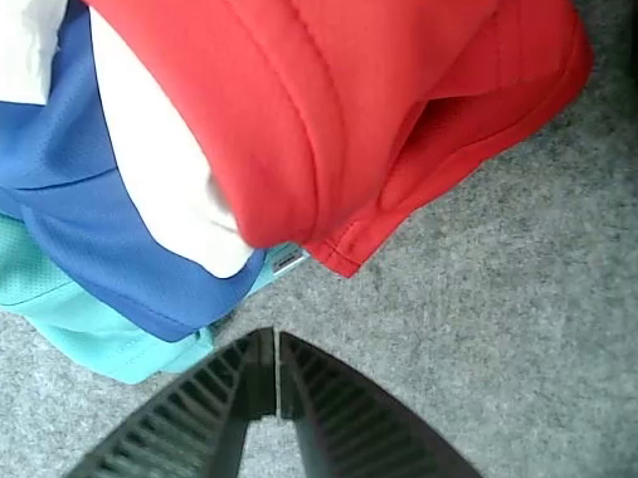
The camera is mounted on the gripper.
What margin of depth does pixel 61,469 have over the red shirt located at 320,72? In centimetres, please. 17.9 cm.
Estimate the distance from the camera to pixel 599,453. In centimetres, please. 23.0 cm.
So which is further, pixel 373,322 or pixel 461,13? Pixel 373,322.
Distance from camera: which is greater, pixel 458,73 or pixel 57,411? Pixel 57,411.
How far away from the viewer does pixel 511,459 sit? In centimetres, please. 23.6 cm.
Next, the distance between pixel 461,13 and the red shirt located at 320,72. In centimetres, please. 3.5 cm.
Any idea how far pixel 57,411 is from pixel 511,459? In centimetres, please. 20.9 cm.
